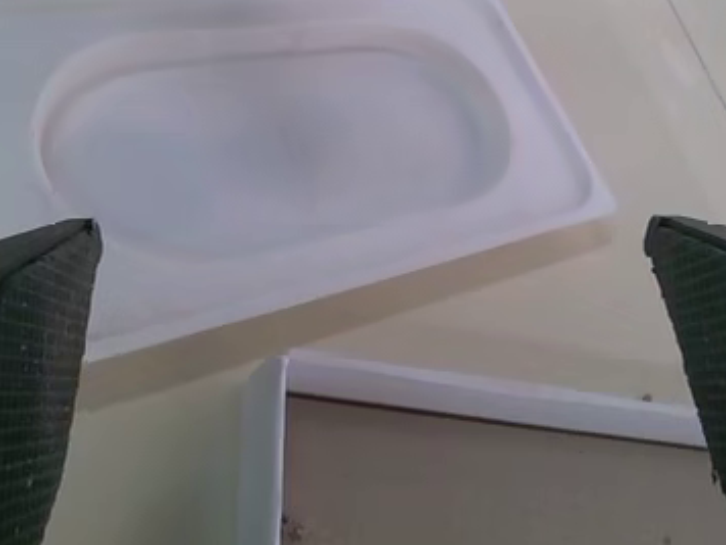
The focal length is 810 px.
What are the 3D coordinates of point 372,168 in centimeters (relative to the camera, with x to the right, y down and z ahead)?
(0.2, -2.9, 22.3)

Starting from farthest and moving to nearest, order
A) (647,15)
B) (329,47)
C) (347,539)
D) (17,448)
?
1. (647,15)
2. (329,47)
3. (347,539)
4. (17,448)

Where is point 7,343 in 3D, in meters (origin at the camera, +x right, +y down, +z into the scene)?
(-0.032, 0.006, 0.071)

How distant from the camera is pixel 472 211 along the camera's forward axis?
23.2cm

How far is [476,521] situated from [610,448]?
0.05 metres

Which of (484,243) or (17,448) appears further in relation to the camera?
(484,243)

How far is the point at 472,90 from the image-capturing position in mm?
256

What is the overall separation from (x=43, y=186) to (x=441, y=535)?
0.377 ft

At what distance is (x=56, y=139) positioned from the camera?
0.595 feet

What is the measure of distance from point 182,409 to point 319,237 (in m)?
0.06

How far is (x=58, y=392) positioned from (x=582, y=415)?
0.15 m

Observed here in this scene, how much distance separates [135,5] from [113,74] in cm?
2.4

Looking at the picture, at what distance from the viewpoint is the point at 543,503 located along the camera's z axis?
7.60 inches

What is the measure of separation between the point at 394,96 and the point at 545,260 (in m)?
0.07

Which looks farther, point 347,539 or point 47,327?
point 347,539

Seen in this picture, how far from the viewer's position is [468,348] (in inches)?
8.16

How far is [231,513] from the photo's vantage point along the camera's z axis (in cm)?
16.0

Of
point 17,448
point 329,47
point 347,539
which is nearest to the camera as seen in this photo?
point 17,448

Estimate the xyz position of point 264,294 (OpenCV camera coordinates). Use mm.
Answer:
(-23, 5, 188)

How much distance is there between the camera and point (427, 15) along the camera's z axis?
10.34 inches

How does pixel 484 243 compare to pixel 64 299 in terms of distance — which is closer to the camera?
pixel 64 299

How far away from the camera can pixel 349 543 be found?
16.7cm

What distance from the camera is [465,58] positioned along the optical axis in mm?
262
